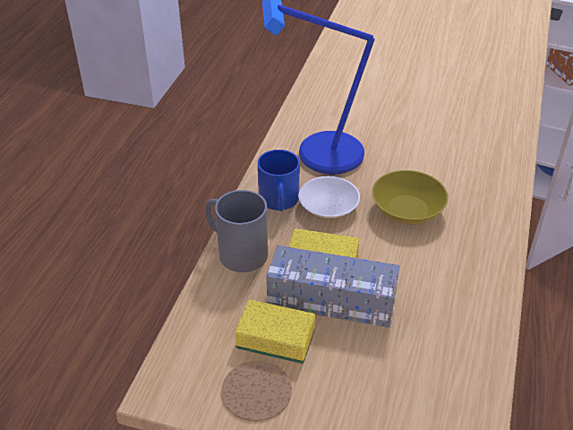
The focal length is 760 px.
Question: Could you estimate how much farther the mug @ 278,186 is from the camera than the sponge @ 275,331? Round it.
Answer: ~0.2 meters

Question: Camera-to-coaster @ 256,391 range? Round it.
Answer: ~1.1 meters

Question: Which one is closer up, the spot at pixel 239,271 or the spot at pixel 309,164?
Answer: The spot at pixel 239,271

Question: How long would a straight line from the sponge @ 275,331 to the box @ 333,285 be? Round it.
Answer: ~0.1 meters

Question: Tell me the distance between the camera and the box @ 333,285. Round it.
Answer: ~1.1 meters

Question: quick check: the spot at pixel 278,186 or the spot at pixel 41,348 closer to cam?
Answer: The spot at pixel 278,186

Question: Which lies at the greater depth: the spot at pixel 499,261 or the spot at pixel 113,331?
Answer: The spot at pixel 113,331

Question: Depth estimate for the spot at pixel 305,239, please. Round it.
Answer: ~1.3 meters

